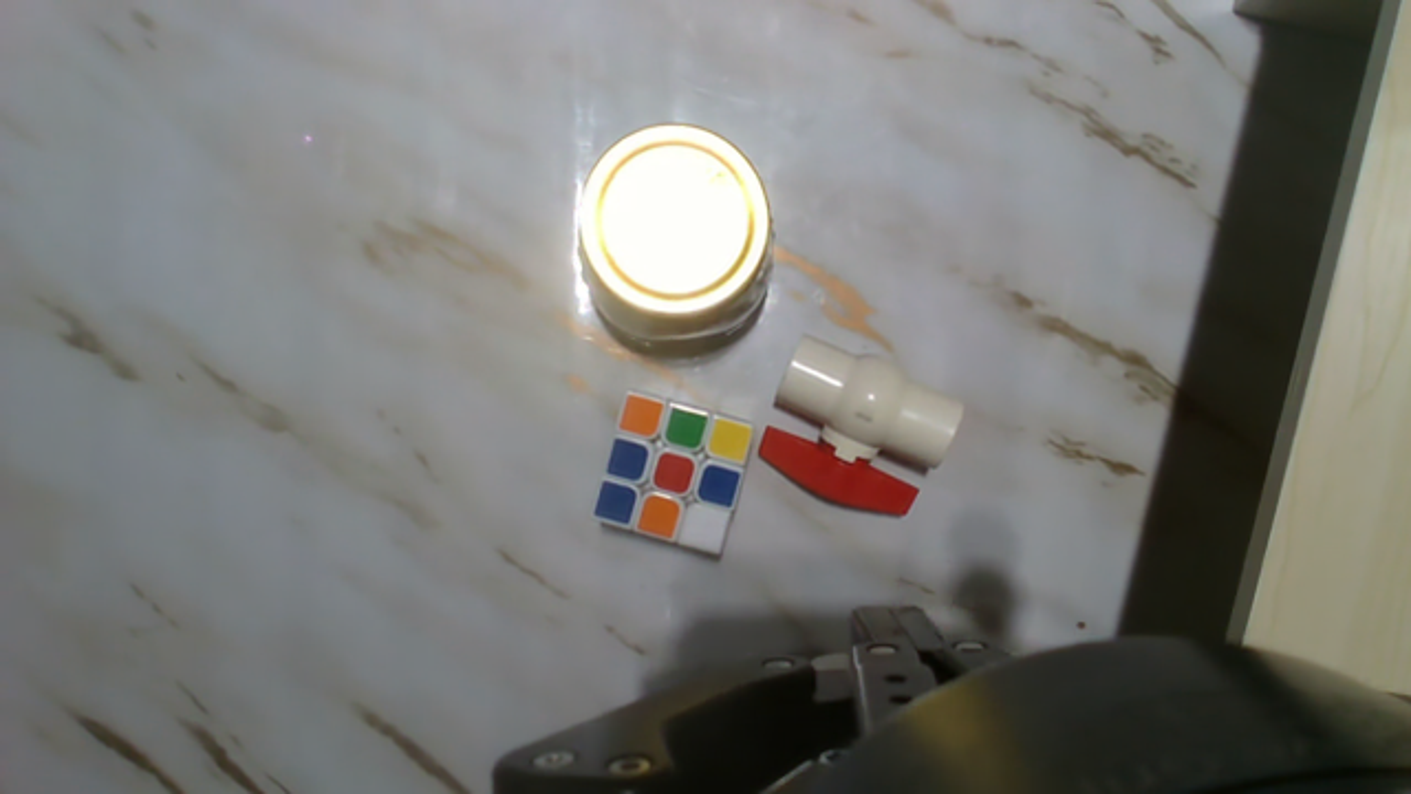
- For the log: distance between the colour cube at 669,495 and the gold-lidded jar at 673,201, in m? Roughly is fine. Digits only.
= 0.12
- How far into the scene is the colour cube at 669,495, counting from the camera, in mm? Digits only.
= 399
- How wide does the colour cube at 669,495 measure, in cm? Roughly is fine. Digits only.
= 5
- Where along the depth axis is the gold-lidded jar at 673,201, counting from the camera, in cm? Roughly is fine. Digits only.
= 37
